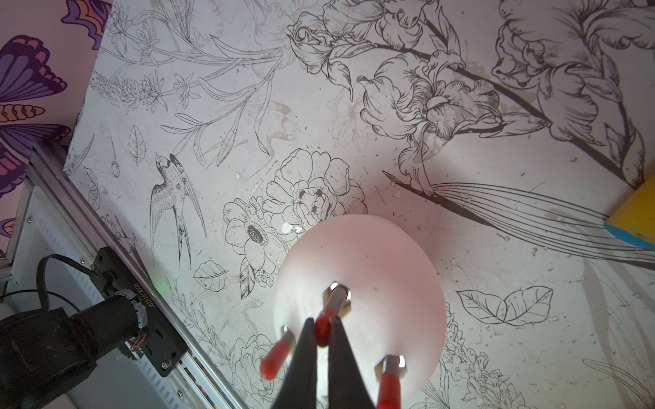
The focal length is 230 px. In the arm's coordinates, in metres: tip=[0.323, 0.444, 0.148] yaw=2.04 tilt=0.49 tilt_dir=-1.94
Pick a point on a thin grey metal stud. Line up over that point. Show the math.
Thin grey metal stud: pixel (337, 299)
Going straight down, the gripper lands at: (322, 331)
Gap right in the picture ≈ 0.001 m
Gap up in the picture ≈ 0.004 m
Picture right, in the arm's axes = (cos(yaw), sin(yaw)) = (cos(2.04), sin(2.04)) = (-0.452, 0.892)
Picture up, in the arm's axes = (-sin(yaw), cos(yaw)) = (-0.892, -0.452)
Move = gap right × picture right + gap up × picture up = 0.001 × (-0.452, 0.892) + 0.004 × (-0.892, -0.452) = (-0.004, -0.001) m
New position = tip + move = (0.323, 0.444) + (-0.004, -0.001) = (0.319, 0.443) m
Distance to move = √((-0.004)² + (-0.001)²) = 0.004 m
Lined up to begin with (within 0.02 m)? 0.004 < 0.02, so yes
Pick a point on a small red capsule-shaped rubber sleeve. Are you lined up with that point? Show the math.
Small red capsule-shaped rubber sleeve: pixel (321, 320)
Going straight down, the gripper lands at: (322, 331)
Gap right in the picture ≈ -0.001 m
Gap up in the picture ≈ 0.005 m
Picture right, in the arm's axes = (cos(yaw), sin(yaw)) = (cos(2.04), sin(2.04)) = (-0.452, 0.892)
Picture up, in the arm's axes = (-sin(yaw), cos(yaw)) = (-0.892, -0.452)
Move = gap right × picture right + gap up × picture up = -0.001 × (-0.452, 0.892) + 0.005 × (-0.892, -0.452) = (-0.004, -0.003) m
New position = tip + move = (0.323, 0.444) + (-0.004, -0.003) = (0.319, 0.441) m
Distance to move = √((-0.004)² + (-0.003)²) = 0.005 m
Lined up (within 0.02 m)? 0.005 < 0.02, so yes
